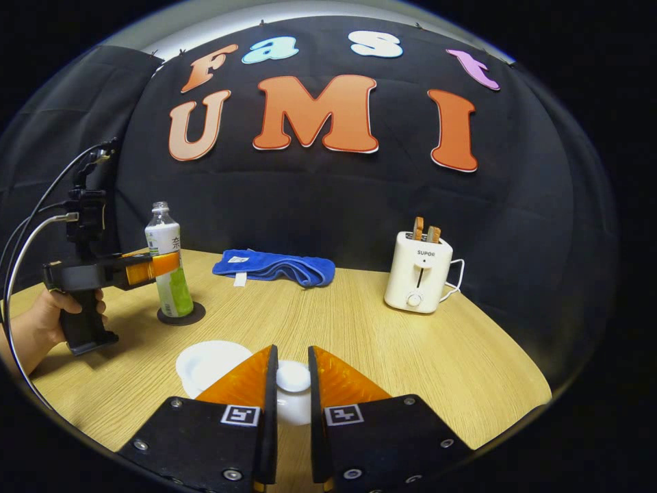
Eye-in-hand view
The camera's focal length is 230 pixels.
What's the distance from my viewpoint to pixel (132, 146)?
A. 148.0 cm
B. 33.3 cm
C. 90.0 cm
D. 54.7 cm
D. 54.7 cm
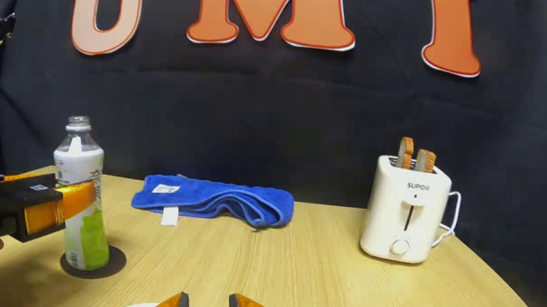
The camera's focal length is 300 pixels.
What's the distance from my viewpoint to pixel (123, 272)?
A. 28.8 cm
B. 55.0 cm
A. 28.8 cm
